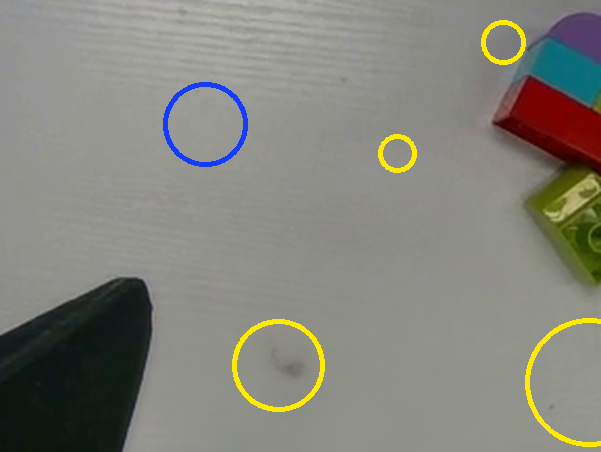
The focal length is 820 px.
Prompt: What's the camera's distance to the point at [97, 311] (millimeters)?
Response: 130mm

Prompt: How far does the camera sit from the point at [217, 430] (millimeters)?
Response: 361mm

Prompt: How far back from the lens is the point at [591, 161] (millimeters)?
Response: 337mm

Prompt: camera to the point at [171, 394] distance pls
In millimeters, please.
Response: 360mm

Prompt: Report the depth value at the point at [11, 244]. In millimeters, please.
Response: 360mm

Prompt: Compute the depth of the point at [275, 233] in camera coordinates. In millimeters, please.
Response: 361mm

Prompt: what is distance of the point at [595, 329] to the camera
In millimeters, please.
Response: 363mm

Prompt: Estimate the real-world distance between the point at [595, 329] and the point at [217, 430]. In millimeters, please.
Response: 176mm

